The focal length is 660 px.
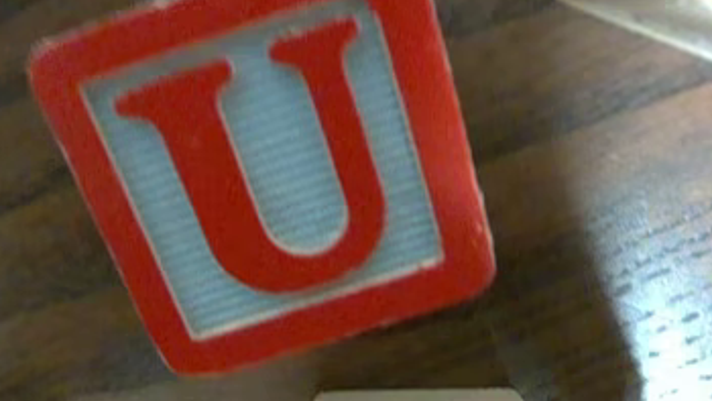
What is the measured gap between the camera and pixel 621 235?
0.295ft

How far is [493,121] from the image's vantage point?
0.08m

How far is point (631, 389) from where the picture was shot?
0.10 metres

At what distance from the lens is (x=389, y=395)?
0.301 ft

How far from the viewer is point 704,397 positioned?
9.9 cm

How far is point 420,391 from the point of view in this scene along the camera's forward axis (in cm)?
9.3

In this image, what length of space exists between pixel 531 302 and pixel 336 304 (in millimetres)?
45

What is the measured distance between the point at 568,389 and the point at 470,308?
2.1cm

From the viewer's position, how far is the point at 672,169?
88 millimetres

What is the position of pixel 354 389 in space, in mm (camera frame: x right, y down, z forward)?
(0, 27, 93)

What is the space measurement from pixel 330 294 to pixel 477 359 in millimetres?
46

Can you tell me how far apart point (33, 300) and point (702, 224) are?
9.0 cm

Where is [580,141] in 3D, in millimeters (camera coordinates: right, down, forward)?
(28, -7, 86)

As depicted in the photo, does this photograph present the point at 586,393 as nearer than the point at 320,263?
No

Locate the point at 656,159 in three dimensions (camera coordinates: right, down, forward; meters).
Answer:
(0.039, -0.005, 0.087)

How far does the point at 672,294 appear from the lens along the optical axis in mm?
93

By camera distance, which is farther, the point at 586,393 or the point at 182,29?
the point at 586,393

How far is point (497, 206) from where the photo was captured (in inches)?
3.43

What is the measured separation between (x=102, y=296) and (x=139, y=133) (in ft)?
0.14

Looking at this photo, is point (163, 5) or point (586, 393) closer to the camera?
point (163, 5)

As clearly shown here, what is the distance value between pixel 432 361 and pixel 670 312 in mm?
34
